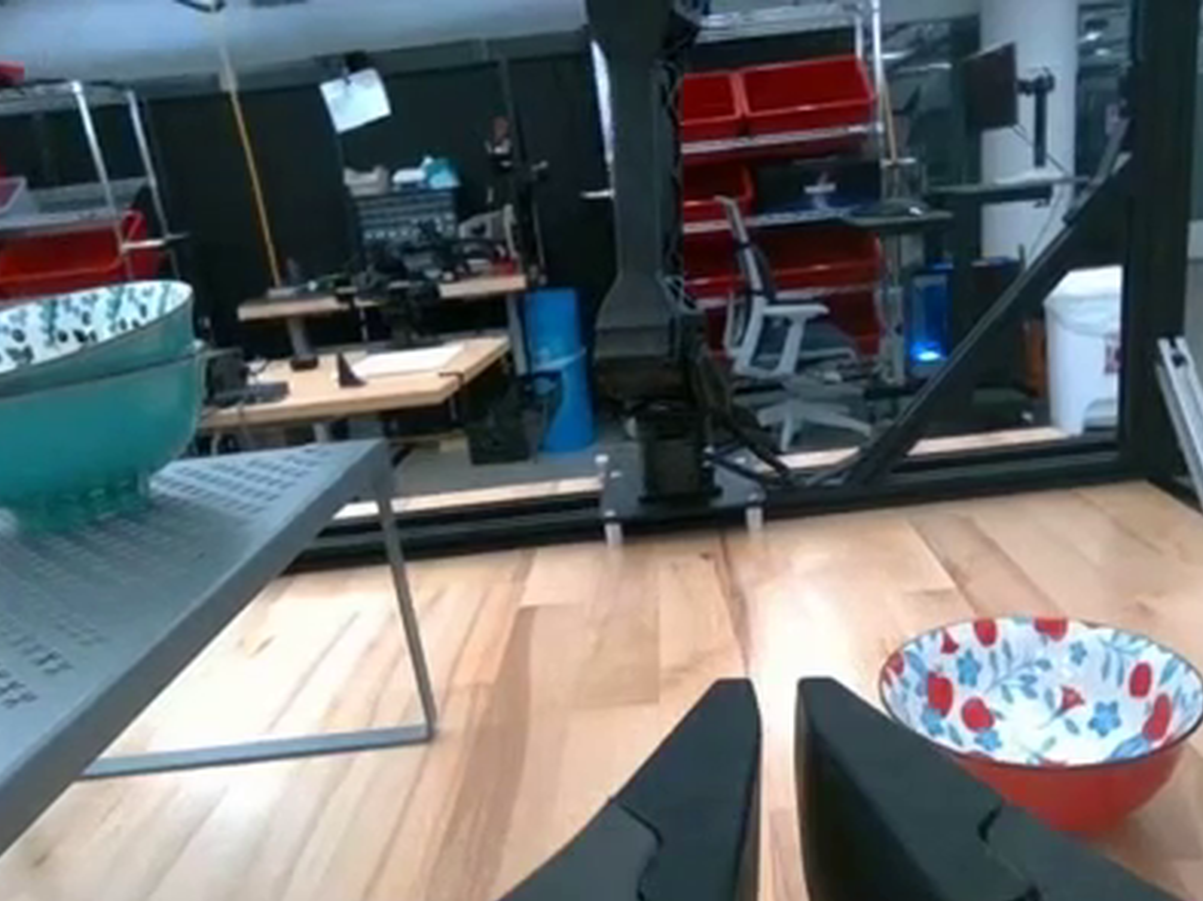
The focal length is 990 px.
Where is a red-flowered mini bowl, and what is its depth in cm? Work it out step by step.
Position in the image: (1061, 700)
Endpoints: (933, 631), (1171, 774)
Size in pixels = sqrt((1171 - 933)^2 + (774 - 631)^2) = 278 px
Real size ≈ 11.2 cm
Distance from the camera = focal length * real size / size in pixels = 990 * 11.2 / 278 = 39.9 cm
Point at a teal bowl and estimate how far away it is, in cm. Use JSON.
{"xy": [50, 453], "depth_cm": 33.8}
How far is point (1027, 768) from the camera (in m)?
0.34
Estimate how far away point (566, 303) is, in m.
4.59
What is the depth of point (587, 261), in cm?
474.8
